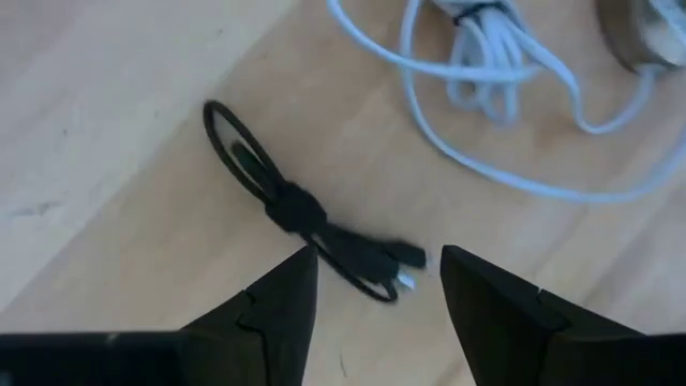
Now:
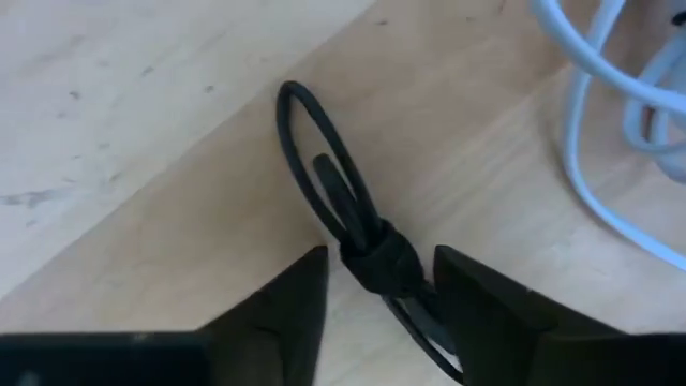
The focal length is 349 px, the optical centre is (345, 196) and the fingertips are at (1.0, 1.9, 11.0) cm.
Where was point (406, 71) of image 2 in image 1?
[290, 81]
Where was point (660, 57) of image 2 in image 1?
[455, 48]
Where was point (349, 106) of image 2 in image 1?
[259, 111]
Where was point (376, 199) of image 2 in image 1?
[283, 168]
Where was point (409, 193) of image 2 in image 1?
[315, 166]
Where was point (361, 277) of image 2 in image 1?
[280, 222]
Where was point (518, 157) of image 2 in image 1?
[386, 128]
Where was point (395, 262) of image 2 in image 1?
[305, 206]
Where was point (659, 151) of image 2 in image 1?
[477, 108]
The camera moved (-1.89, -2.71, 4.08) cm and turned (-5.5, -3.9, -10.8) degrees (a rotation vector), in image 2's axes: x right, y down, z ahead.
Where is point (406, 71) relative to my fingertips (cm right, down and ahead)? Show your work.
In image 1: (290, 81)
Lens distortion: small
With the camera's turn undone = (290, 81) rotated by (5.5, 3.9, 10.8) degrees = (339, 37)
Parallax in x = 339 - 406 = -67 px
Pixels from centre = 339 - 345 = -6 px
Depth = (focal length * move right - pixels from centre * move ahead) / parallax = (349 * (-1.89) - (-6) * 4.08) / (-67) = (-659.61 - (-24.48)) / (-67) = -635.13 / (-67) = 9.5 cm
Right of the camera = (x - centre x) * depth / focal length = (406 - 345) * 9.5 / 349 = 1.7 cm
Down from the camera = (y - centre y) * depth / focal length = (71 - 196) * 9.5 / 349 = -3.4 cm
Offset = (right, down, depth) - fingertips = (1.7, -3.4, 9.5) - (1.0, 1.9, 11.0) = (0.7, -5.3, -1.5) cm
Would closing now pinch that exact spot? no
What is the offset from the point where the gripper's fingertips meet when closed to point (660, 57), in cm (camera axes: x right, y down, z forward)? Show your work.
In image 1: (455, 48)
Lens distortion: small
With the camera's turn undone = (455, 48) rotated by (5.5, 3.9, 10.8) degrees = (519, 30)
Parallax in x = 519 - 660 = -141 px
Pixels from centre = 519 - 345 = 174 px
Depth = (focal length * move right - pixels from centre * move ahead) / parallax = (349 * (-1.89) - 174 * 4.08) / (-141) = (-659.61 - 709.92) / (-141) = -1369.53 / (-141) = 9.7 cm
Right of the camera = (x - centre x) * depth / focal length = (660 - 345) * 9.7 / 349 = 8.8 cm
Down from the camera = (y - centre y) * depth / focal length = (57 - 196) * 9.7 / 349 = -3.9 cm
Offset = (right, down, depth) - fingertips = (8.8, -3.9, 9.7) - (1.0, 1.9, 11.0) = (7.8, -5.8, -1.3) cm
Would closing now pinch that exact spot? no
